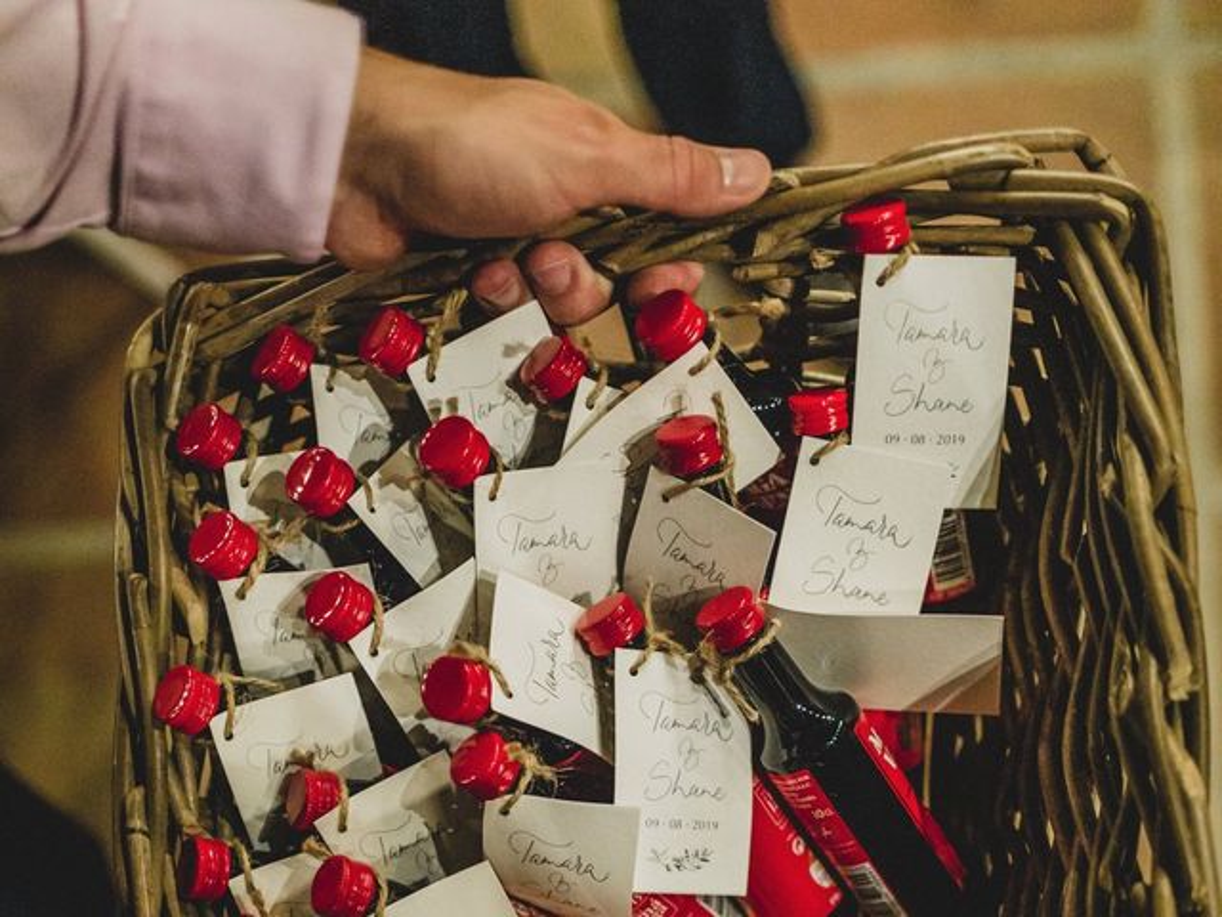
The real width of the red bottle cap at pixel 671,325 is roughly 25 millimeters.
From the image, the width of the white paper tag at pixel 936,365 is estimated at 55 millimeters.
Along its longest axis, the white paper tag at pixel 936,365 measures 91 millimeters.
